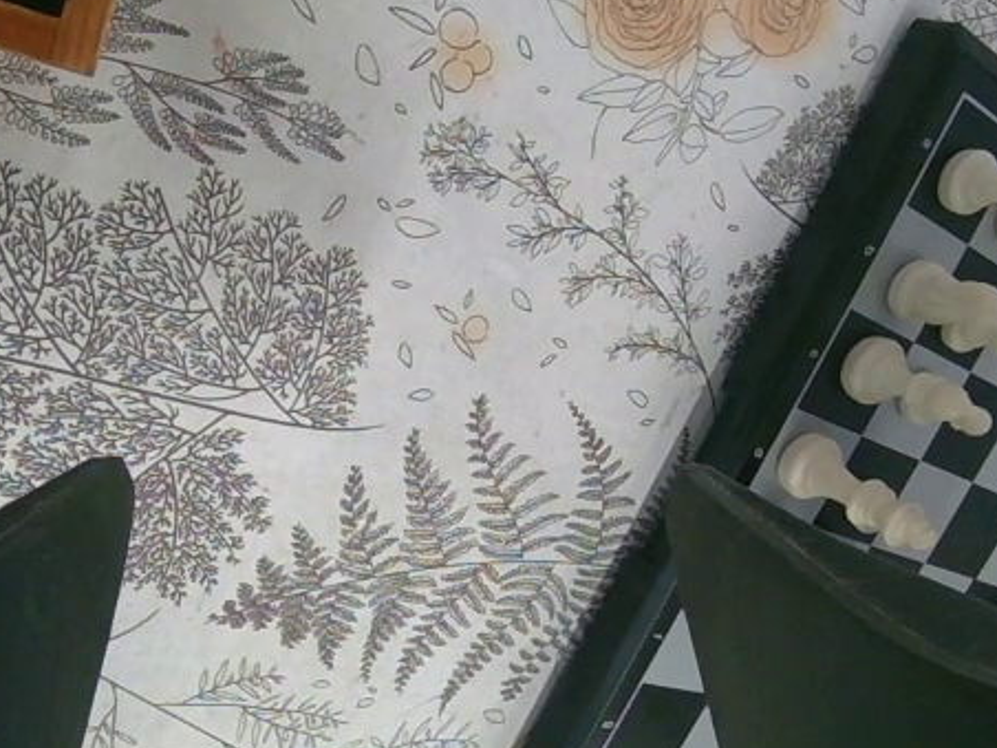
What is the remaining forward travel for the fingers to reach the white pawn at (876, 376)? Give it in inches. Approx. 3.5 in.
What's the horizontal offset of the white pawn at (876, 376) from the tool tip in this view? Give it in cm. 13.3 cm to the right.
